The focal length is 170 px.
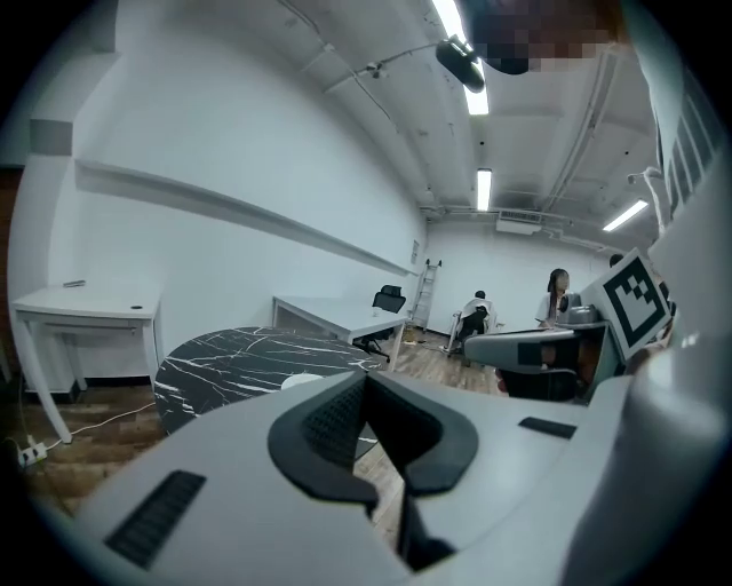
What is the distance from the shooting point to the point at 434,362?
8.488 feet

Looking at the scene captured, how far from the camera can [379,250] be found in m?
2.822

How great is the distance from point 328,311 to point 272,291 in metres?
0.611

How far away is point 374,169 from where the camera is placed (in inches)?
92.16

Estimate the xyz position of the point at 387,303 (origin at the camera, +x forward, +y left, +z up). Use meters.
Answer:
(2.646, -0.339, -0.220)

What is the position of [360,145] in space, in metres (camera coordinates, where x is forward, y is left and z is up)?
(1.980, 0.061, 1.992)

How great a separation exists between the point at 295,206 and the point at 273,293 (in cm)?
84.6

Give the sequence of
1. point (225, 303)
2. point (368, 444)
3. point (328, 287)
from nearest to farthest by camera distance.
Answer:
point (368, 444)
point (225, 303)
point (328, 287)

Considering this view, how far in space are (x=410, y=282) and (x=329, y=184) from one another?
3259 mm

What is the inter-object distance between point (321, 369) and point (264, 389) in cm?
22.2

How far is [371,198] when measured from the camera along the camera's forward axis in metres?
2.394

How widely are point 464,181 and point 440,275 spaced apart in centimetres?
249.1

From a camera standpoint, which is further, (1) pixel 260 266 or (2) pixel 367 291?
(2) pixel 367 291

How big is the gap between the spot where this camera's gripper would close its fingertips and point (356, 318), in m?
1.243

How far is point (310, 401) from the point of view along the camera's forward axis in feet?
0.231

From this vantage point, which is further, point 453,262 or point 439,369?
point 453,262

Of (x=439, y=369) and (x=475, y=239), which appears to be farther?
(x=475, y=239)

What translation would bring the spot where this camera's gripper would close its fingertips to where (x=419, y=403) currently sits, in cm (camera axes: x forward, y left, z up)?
(-4.2, -1.6, 0.2)

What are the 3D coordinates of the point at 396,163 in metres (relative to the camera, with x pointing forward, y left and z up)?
(2.680, -0.560, 2.288)

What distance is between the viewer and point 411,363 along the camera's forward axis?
241.4cm

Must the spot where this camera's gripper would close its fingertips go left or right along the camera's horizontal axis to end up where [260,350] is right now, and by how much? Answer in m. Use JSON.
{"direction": "left", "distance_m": 0.422}

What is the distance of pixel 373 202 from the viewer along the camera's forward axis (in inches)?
96.53

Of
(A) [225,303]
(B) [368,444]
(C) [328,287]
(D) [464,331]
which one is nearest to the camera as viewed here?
(B) [368,444]

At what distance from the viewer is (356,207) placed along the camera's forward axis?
2173 millimetres

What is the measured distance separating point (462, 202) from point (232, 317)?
487.3cm

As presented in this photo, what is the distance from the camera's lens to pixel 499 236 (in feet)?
12.670

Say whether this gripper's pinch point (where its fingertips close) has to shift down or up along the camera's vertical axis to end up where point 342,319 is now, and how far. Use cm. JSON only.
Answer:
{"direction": "down", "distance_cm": 16.7}
